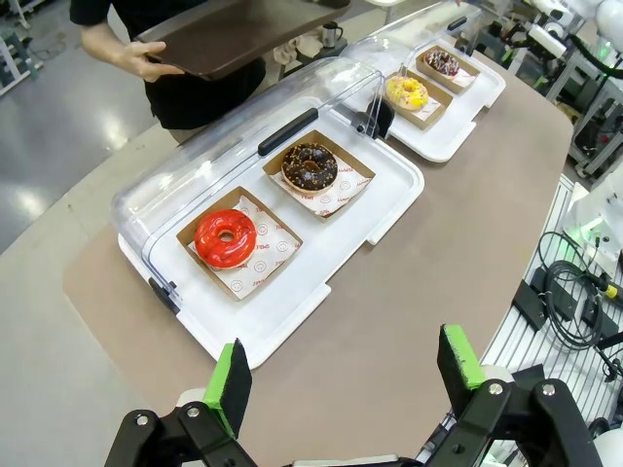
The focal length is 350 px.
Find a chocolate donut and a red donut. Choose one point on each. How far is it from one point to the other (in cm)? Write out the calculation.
Chocolate donut: pixel (308, 165), depth ≈ 57.0 cm
Red donut: pixel (228, 252), depth ≈ 48.2 cm
Gap across the image ≈ 17.7 cm
Depth gap = 57.0 - 48.2 = 8.8 cm
Straight-line distance = √(gap across the image² + depth gap²) = √(17.7² + 8.8²) = 19.8 cm
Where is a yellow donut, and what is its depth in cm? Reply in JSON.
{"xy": [407, 92], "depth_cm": 68.6}
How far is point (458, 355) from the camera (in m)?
0.11
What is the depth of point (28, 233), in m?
1.42
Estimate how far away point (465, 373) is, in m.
0.10
